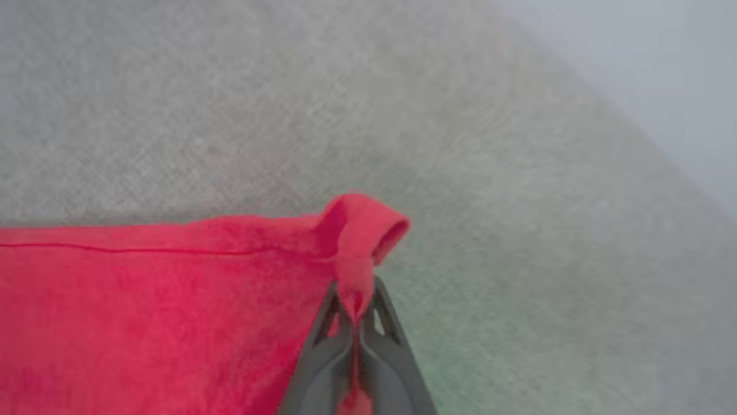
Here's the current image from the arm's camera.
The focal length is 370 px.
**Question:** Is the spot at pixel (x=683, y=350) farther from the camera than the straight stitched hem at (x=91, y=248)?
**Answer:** yep

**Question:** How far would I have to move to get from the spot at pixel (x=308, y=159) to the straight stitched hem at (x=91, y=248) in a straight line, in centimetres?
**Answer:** 9.0 centimetres

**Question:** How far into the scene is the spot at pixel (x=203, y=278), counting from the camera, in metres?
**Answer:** 0.138 metres

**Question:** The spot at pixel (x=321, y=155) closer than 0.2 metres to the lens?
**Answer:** yep

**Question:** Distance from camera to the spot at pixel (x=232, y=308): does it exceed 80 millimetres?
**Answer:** yep

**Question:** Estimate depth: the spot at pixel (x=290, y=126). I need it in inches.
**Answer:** 6.3 inches

